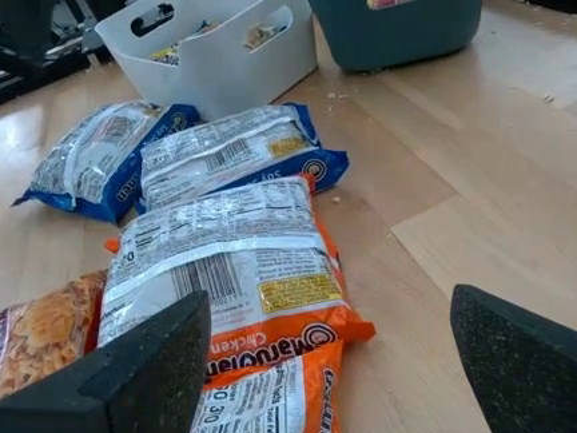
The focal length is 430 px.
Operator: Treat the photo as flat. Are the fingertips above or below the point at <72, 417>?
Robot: above
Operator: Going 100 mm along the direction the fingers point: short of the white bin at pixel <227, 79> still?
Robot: yes
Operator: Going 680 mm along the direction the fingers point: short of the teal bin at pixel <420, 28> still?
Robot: no
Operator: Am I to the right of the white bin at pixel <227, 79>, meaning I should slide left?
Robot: yes
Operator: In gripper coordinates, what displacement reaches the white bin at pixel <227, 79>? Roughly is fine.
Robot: 6 cm left; 6 cm up; 28 cm forward
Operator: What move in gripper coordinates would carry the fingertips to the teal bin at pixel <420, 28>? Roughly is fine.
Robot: 10 cm right; 10 cm up; 30 cm forward
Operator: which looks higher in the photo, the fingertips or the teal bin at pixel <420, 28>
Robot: the teal bin at pixel <420, 28>
